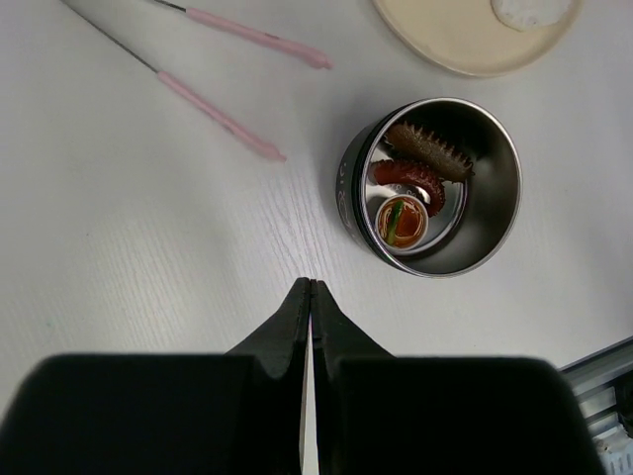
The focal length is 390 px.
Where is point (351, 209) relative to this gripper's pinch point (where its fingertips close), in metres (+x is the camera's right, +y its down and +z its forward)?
(0.024, -0.040, 0.106)

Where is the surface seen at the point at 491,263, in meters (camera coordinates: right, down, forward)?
(0.153, 0.020, 0.339)

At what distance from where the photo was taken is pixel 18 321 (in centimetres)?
25.6

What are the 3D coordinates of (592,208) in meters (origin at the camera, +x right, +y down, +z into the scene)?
(0.258, -0.031, 0.358)

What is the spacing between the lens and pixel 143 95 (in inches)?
10.09

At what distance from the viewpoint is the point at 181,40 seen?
0.257 m

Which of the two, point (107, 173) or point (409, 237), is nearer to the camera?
point (107, 173)

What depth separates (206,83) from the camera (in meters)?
0.265

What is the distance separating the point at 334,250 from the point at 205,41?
6.89 inches

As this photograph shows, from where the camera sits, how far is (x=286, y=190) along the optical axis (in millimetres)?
287

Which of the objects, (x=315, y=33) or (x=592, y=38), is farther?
(x=592, y=38)

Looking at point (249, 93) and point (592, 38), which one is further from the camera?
point (592, 38)

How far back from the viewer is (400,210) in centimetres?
28.7

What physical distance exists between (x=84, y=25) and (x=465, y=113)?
0.828 ft

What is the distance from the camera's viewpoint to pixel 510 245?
0.342 meters

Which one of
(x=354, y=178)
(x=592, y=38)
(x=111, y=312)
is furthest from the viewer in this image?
(x=592, y=38)

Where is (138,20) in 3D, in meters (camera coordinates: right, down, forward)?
(-0.117, -0.145, 0.250)

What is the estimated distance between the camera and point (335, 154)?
0.961 feet

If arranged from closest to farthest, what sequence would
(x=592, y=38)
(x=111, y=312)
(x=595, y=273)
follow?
(x=111, y=312) → (x=592, y=38) → (x=595, y=273)

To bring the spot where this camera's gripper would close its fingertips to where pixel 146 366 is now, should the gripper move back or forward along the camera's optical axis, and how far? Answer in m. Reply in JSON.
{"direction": "back", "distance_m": 0.117}

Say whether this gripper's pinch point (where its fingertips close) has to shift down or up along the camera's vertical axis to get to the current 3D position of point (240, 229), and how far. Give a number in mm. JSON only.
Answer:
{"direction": "up", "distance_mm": 28}

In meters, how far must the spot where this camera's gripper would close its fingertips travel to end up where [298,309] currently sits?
0.040

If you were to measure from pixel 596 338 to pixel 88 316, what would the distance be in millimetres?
455

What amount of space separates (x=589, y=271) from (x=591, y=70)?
0.602ft

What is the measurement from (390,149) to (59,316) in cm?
26.5

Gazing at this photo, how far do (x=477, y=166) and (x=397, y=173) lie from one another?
2.47 inches

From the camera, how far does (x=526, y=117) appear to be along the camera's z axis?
0.328m
